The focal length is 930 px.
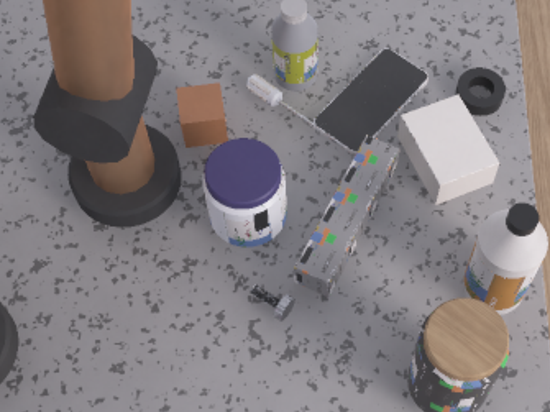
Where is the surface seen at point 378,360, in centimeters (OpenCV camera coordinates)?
(11.0, 16.5, 97.8)

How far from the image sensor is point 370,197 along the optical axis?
1.028 meters

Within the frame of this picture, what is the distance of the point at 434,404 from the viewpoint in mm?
906

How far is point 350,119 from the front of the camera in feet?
3.662

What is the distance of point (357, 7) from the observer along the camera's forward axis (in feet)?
3.965

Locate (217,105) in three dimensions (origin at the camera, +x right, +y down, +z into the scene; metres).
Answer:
(-0.065, -0.115, 1.080)

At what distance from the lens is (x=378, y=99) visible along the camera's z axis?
112.9 cm

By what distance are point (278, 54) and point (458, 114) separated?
8.79 inches

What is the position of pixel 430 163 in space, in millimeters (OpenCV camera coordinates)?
(176, -48, 1038)

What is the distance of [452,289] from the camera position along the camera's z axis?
1014 mm

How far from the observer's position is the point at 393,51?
1.162m

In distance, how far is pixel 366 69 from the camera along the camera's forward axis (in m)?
1.150

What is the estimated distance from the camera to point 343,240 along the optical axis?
3.294 ft
